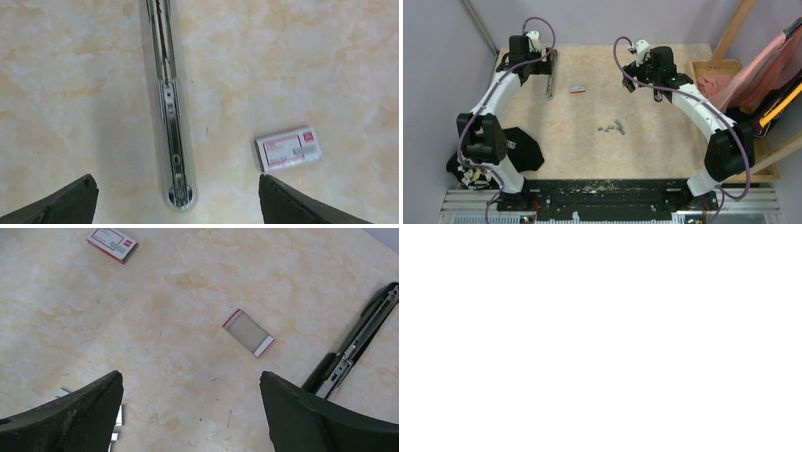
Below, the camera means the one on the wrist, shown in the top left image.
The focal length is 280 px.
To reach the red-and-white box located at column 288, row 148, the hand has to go right.
